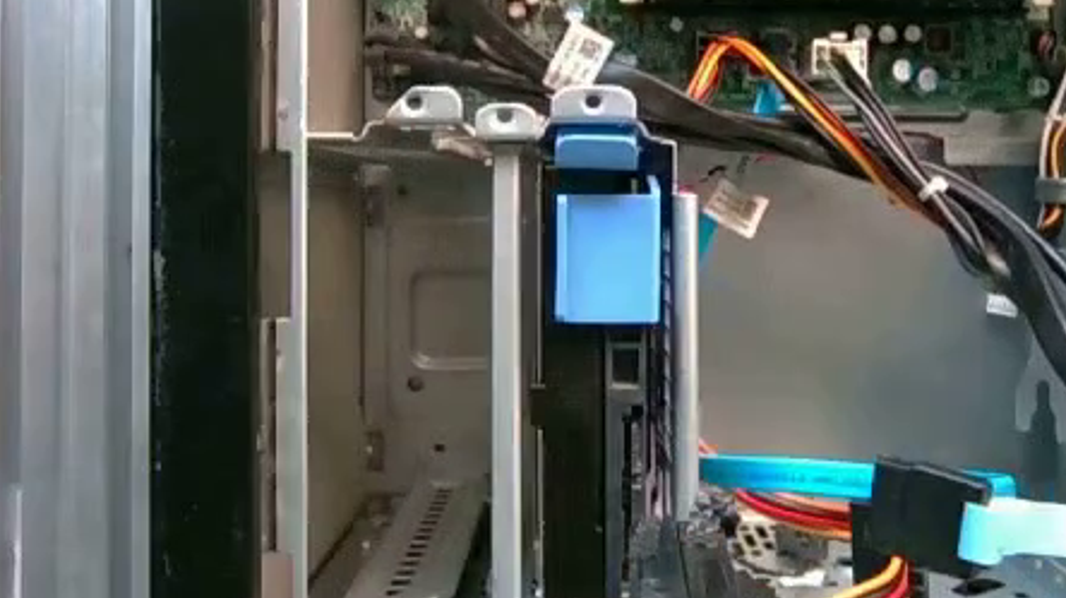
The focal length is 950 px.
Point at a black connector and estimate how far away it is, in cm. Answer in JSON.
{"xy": [913, 517], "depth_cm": 13.8}
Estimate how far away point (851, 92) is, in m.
0.296
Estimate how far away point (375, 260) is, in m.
0.343
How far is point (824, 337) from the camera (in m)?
0.356
